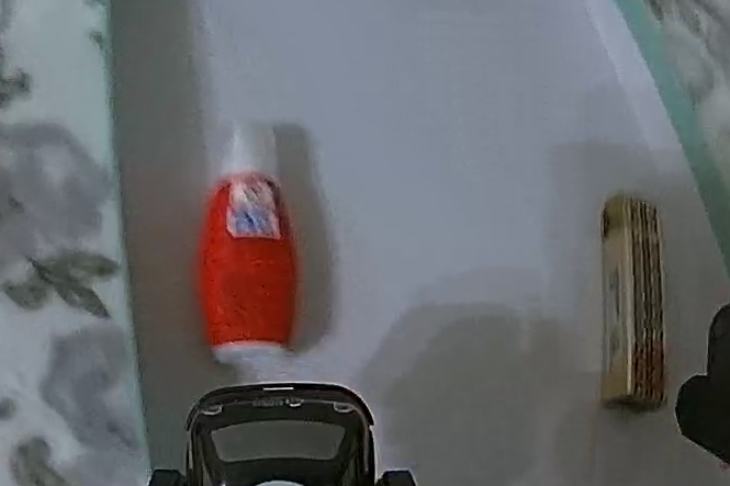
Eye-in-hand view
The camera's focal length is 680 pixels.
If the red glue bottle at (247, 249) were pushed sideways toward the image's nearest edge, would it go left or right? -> left
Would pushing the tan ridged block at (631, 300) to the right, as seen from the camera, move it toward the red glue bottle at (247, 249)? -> no
